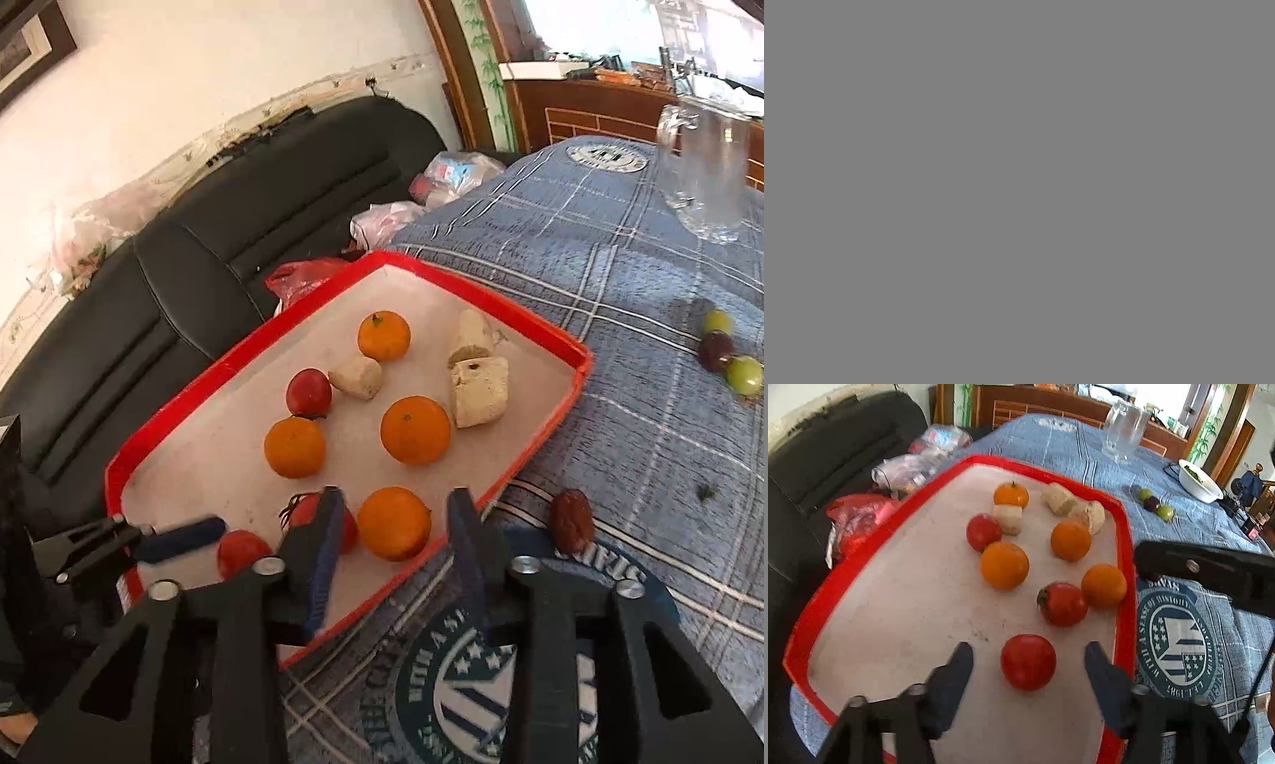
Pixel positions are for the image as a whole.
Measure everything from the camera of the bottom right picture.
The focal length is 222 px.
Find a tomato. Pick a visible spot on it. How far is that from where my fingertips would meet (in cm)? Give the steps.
Where the fingertips would meet: at (1027, 646), depth ≈ 13.1 cm
Tomato: at (1028, 662), depth ≈ 11.2 cm
Ahead = object depth − fingertip depth = 11.2 − 13.1 = -1.9 cm
Right of the fingertips ≈ 0.0 cm
Down from the fingertips ≈ 0.4 cm
Straight-line distance = √(ahead² + right² + down²) = √((-1.9)² + 0.0² + 0.4²) = 1.9 cm
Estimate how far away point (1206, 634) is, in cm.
18.1
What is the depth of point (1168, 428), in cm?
76.8
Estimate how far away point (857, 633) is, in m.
0.115
